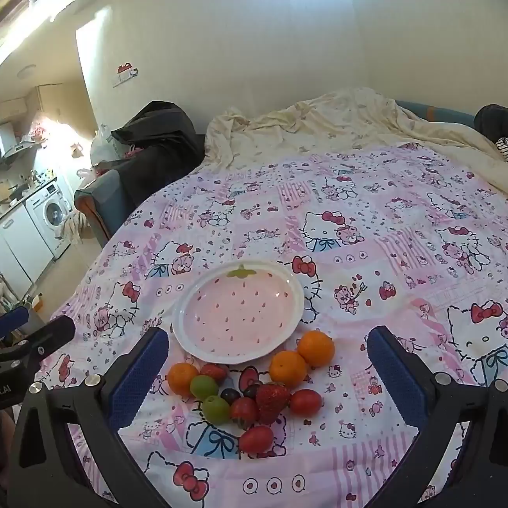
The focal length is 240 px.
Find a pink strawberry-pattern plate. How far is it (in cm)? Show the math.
Pixel: (244, 307)
Opposite edges: (174, 333), (302, 290)
Span in pixels = √((302 - 174)² + (333 - 290)²) = 135 px
Actual span ≈ 19.7 cm
Depth = focal length · actual span / span in pixels = 240 · 19.7 / 135 = 35.0 cm
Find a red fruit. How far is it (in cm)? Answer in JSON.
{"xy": [257, 440], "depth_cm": 18.4}
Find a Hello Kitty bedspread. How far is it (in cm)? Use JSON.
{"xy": [394, 237], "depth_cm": 38.7}
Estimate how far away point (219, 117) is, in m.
1.310
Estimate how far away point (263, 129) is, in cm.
128.9
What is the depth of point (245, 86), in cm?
127.3
